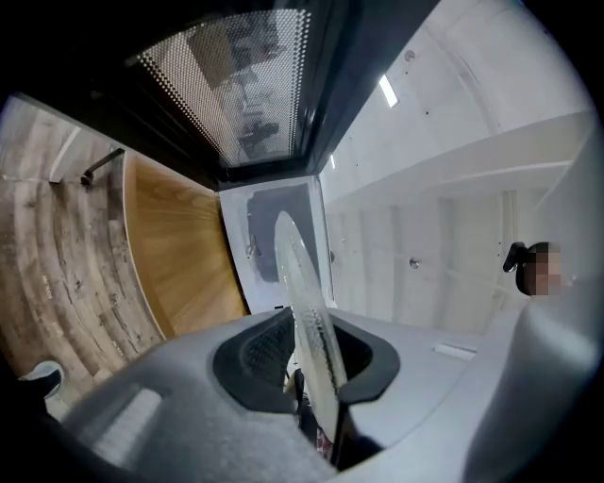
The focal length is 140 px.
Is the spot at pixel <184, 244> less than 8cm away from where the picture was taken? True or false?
false

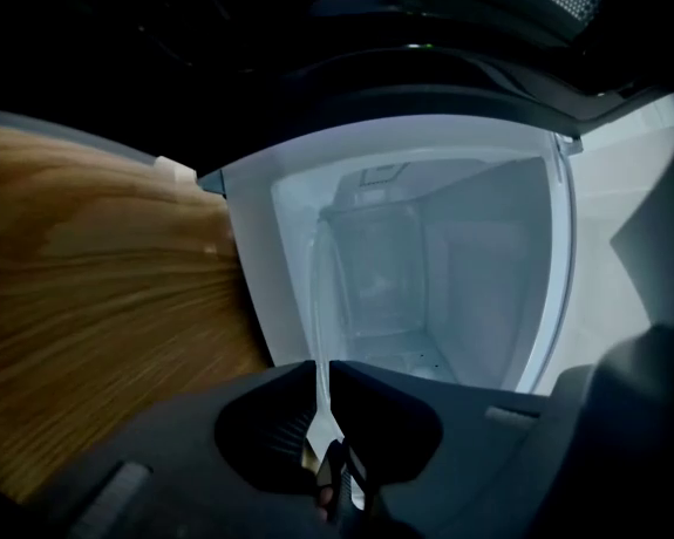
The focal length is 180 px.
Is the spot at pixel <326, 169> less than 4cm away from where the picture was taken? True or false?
false

